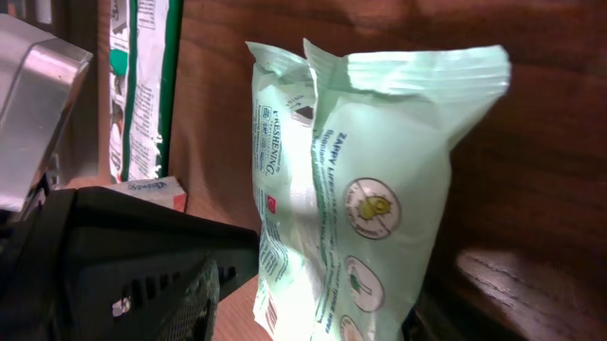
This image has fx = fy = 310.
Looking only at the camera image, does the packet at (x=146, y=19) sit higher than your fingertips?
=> yes
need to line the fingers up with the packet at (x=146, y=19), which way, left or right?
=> left
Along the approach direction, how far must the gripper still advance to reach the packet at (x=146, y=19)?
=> approx. 0.176 meters
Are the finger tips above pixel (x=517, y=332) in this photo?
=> yes
